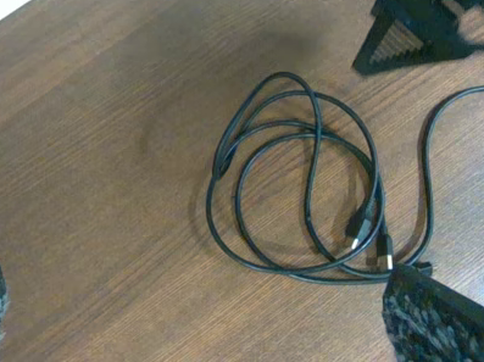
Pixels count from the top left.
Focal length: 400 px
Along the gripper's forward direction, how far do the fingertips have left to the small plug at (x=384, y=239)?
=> 232 millimeters
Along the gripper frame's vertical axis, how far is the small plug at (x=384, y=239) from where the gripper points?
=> 180 millimeters down
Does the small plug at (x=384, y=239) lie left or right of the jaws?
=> right
